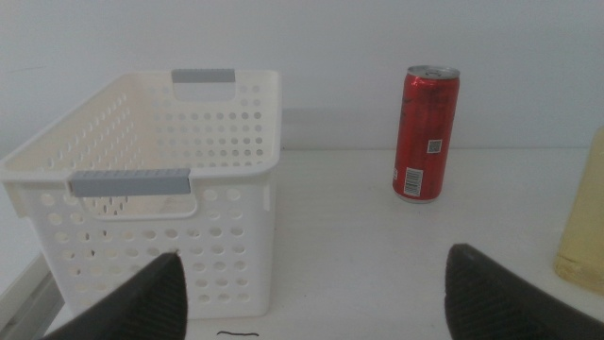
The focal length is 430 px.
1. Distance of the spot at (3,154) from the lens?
25.1 inches
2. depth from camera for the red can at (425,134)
17.4 inches
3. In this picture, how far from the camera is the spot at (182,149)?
21.1 inches
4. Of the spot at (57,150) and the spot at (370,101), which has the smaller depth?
the spot at (57,150)
